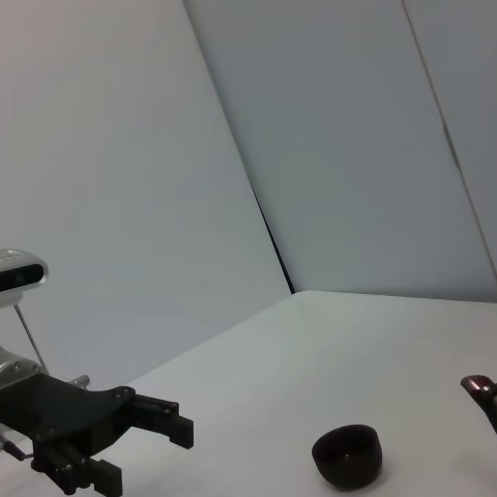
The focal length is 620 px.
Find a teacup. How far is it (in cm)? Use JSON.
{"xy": [347, 457], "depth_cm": 47.4}
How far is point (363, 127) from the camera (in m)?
0.76
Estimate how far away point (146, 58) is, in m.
0.94
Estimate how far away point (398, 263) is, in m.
0.82
